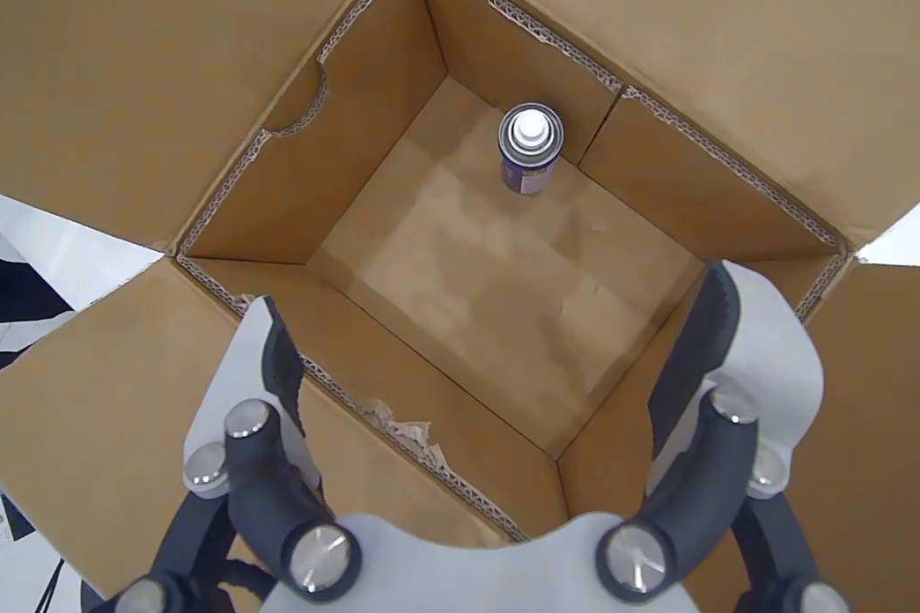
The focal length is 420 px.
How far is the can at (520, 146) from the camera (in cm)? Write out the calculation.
Physical span ≈ 4.3 cm
Edges: (497, 140), (559, 156)
Apparent span = √((559 - 497)² + (156 - 140)²) = 64 px
Depth = focal length · physical span / apparent span = 420 · 4.3 / 64 = 28.2 cm
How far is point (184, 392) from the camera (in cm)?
21.5
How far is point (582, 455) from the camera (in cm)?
33.3
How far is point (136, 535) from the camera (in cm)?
18.1
